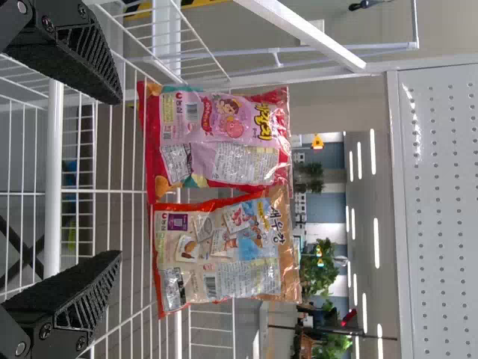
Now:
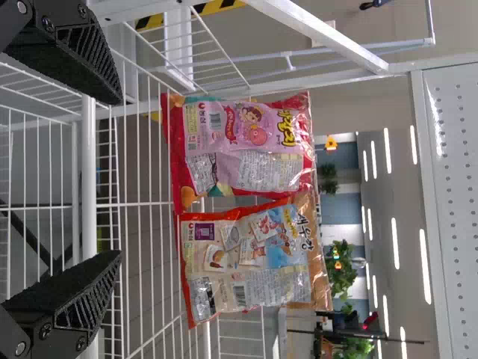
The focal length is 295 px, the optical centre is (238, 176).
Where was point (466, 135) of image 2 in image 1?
[436, 136]
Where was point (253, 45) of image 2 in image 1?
[242, 40]
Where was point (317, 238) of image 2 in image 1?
[289, 232]
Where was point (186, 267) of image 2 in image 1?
[157, 257]
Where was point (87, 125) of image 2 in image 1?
[54, 110]
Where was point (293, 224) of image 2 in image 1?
[265, 217]
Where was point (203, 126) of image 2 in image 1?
[179, 116]
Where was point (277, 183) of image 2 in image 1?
[252, 176]
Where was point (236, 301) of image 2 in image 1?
[206, 292]
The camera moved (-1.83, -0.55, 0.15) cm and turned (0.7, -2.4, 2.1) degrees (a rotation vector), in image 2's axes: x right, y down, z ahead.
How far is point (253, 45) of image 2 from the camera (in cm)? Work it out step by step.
Match in image 1: (242, 40)
Lens distortion: small
Without the rotation = (242, 40) rotated by (-0.7, 2.4, -2.1) degrees = (249, 44)
Shift in x = 249 - 253 = -4 px, too small to triangulate
Estimated depth ≈ 155.7 cm
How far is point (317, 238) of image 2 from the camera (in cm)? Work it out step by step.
Match in image 1: (289, 232)
Lens distortion: small
Without the rotation = (289, 232) rotated by (-0.7, 2.4, -2.1) degrees = (304, 234)
Shift in x = 304 - 317 = -13 px
Pixels from centre = 304 - 238 = 66 px
Depth = (focal length × move right - pixels from centre × move ahead) / shift = (295 × (-1.83) - 66 × 0.15) / (-13) = (-539.85 - 9.9) / (-13) = -549.75 / (-13) = 42.3 cm
